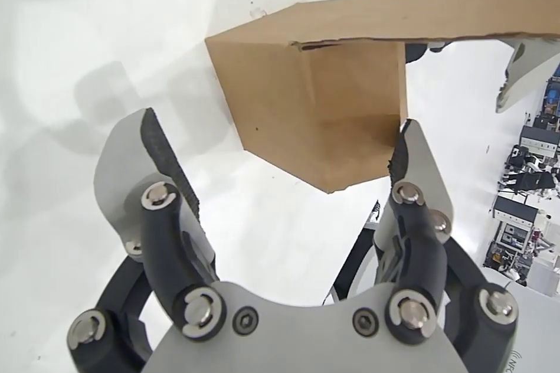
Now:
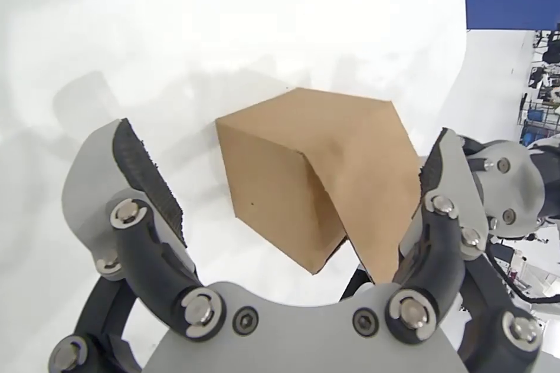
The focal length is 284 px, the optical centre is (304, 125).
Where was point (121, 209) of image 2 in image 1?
on the gripper
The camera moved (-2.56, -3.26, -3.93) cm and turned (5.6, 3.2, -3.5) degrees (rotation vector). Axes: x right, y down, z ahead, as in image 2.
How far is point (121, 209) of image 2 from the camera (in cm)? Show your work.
In image 1: it moves with the camera, so can't triangulate
Depth ≈ 7.2 cm
